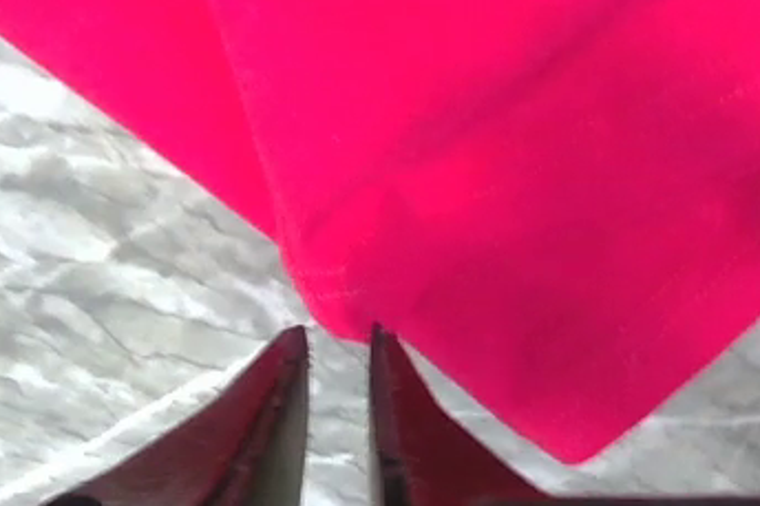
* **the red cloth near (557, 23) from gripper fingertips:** 0.07m
